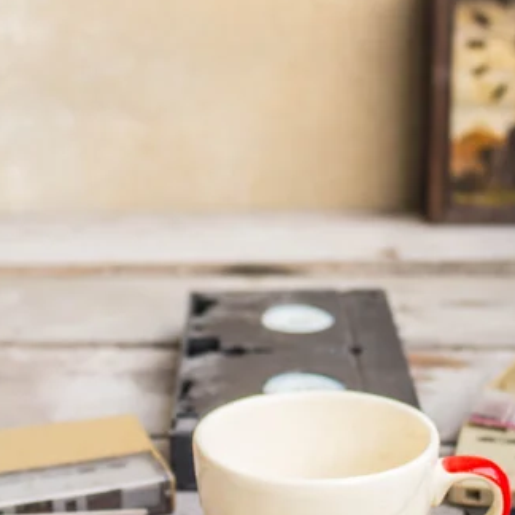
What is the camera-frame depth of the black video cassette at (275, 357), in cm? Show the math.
Opposite edges: (172, 402), (419, 402)
Physical span across the view: about 10.8 cm
Span in pixels = 419 - 172 = 247 px
Focal length: about 2190 px
Distance = focal length * physical span / span in pixels = 2190 * 10.8 / 247 = 95.8 cm
